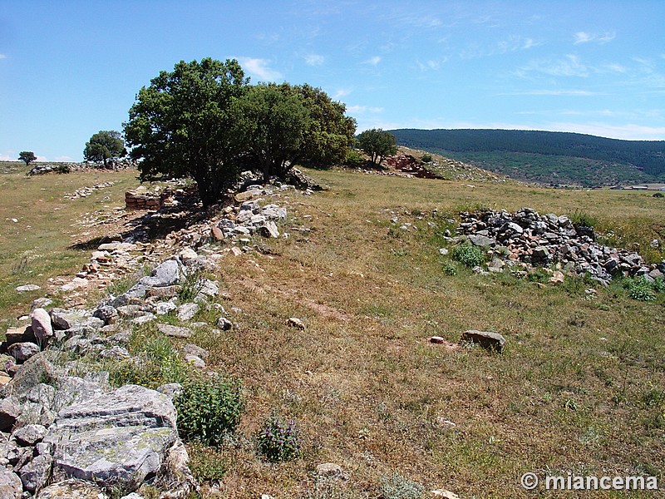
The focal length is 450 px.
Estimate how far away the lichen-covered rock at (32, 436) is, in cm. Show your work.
Opposite edges: (15, 441), (46, 428)
True size ~ 34.6 cm
Apparent size = sqrt((46 - 15)**2 + (441 - 428)**2) = 34 px
Depth = focal length * true size / apparent size = 450 * 34.6 / 34 = 457.9 cm
